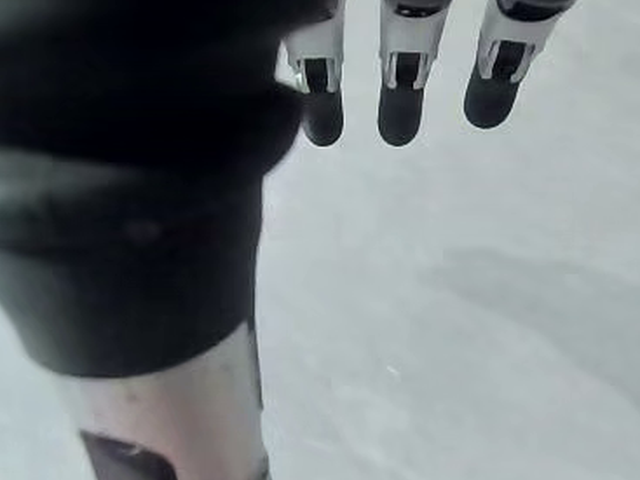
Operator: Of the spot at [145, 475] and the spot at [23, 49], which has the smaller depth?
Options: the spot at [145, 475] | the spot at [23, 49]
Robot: the spot at [23, 49]
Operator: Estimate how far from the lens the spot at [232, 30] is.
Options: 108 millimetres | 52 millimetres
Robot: 52 millimetres
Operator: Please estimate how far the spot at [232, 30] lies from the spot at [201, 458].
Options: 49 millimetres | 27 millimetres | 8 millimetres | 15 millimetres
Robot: 49 millimetres
